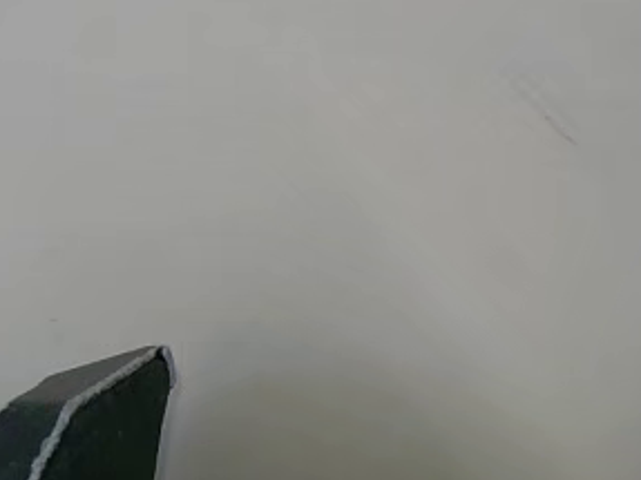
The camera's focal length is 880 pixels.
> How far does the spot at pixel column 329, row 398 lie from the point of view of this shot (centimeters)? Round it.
11 cm
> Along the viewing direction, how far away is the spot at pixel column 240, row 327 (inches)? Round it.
5 in
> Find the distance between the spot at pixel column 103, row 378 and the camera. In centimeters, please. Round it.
8 cm
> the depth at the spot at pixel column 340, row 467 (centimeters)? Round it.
10 cm
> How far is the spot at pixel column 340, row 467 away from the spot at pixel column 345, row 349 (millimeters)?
16 mm
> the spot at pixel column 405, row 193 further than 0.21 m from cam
no
